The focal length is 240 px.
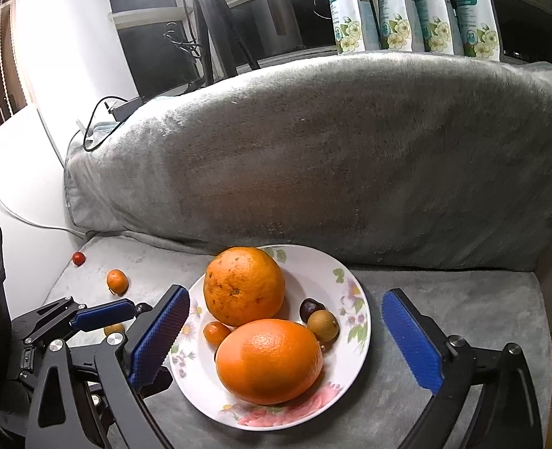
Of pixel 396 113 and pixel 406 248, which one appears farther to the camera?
pixel 406 248

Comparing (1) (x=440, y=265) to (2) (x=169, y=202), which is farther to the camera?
(2) (x=169, y=202)

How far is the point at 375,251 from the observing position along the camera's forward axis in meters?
0.218

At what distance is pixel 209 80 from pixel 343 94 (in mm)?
265

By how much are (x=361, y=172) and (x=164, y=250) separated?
0.309 metres

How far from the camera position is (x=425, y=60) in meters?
0.107

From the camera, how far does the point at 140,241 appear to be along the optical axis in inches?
15.56

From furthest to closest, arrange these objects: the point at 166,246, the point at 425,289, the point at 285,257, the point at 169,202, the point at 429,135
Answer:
the point at 166,246
the point at 169,202
the point at 285,257
the point at 425,289
the point at 429,135

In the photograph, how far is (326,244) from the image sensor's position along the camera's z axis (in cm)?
23.8

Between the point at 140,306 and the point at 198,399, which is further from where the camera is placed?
the point at 140,306

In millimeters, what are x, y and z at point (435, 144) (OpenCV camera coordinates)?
(111, -56, 133)

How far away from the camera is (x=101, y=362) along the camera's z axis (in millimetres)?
52

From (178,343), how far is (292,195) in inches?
6.82

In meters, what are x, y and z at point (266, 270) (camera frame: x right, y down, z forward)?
(-0.008, 0.037, 0.190)

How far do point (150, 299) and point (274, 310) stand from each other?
18.7 centimetres

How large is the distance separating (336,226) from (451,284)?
131 mm

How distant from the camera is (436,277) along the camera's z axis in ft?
0.631

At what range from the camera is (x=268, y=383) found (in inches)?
4.80

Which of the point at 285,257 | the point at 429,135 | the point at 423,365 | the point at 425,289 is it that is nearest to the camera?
the point at 423,365

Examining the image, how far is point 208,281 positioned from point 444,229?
0.211 m

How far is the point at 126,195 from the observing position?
298 mm

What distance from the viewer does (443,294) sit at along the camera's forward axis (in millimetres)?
176

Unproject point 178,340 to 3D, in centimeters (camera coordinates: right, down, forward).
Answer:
(-9.2, 10.8, 19.3)
